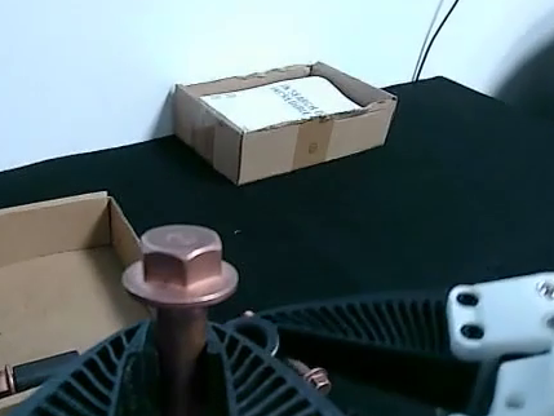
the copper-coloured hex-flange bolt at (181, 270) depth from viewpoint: 10.6 cm.
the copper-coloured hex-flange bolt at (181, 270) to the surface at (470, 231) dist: 47.6 cm.
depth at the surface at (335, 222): 52.2 cm.
